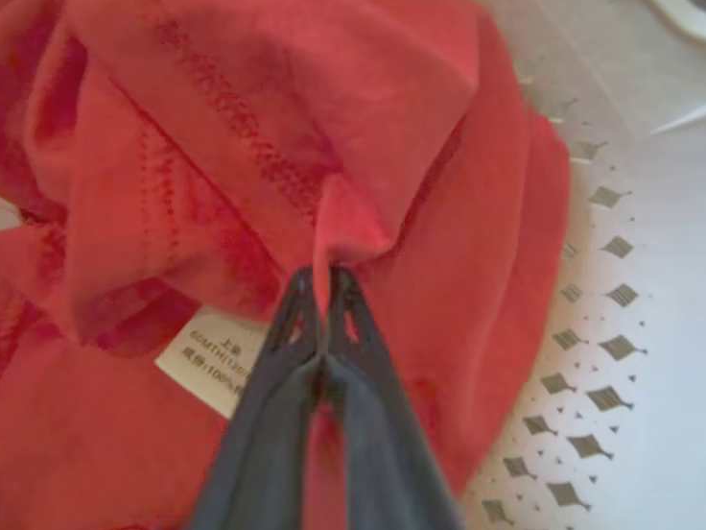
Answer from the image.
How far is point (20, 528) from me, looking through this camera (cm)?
Roughly 12.6 cm.
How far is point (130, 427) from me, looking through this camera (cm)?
Roughly 13.3 cm.
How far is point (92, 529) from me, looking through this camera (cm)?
Roughly 13.0 cm.
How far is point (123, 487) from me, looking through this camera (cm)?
Roughly 13.2 cm.
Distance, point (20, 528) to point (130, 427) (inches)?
My estimate is 1.5 in.
